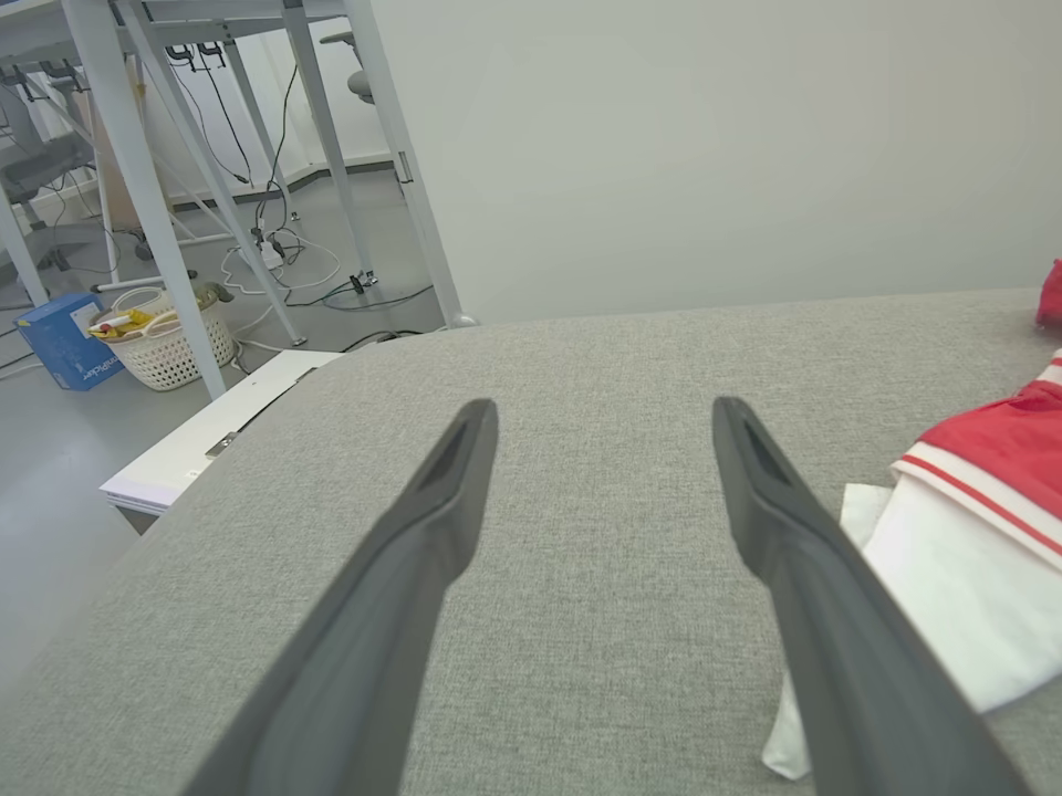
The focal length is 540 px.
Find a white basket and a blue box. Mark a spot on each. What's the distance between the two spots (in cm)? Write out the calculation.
White basket: at (154, 352), depth: about 114.4 cm
Blue box: at (80, 360), depth: about 124.3 cm
Difference across the image: about 27.1 cm
Depth difference = 124.3 - 114.4 = 9.9 cm
Straight-line distance = sqrt(difference across the image^2 + depth difference^2) = sqrt(27.1^2 + 9.9^2) = 28.9 cm
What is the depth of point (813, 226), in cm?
57.7
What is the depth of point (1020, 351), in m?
0.296
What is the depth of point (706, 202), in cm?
58.3
